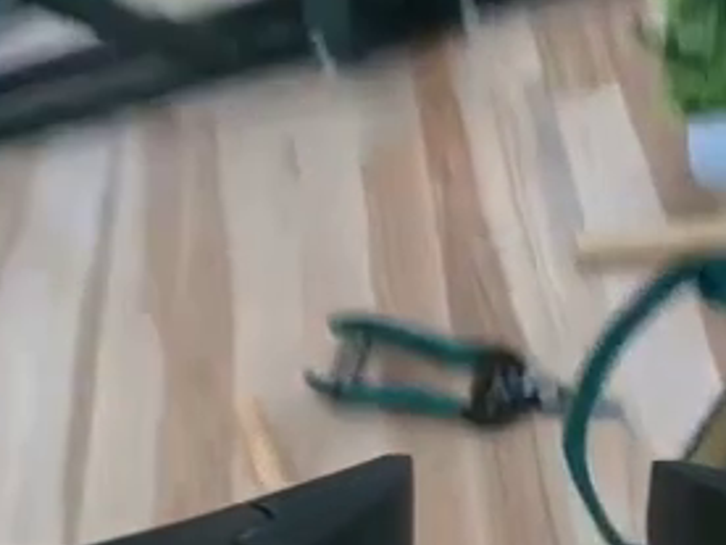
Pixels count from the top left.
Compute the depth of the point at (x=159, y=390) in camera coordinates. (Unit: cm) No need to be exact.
51 cm.
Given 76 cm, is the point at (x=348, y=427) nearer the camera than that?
Yes.
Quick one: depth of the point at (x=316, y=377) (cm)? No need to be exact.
47 cm.
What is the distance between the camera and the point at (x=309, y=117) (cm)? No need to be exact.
62 cm.
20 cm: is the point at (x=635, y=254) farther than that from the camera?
Yes.
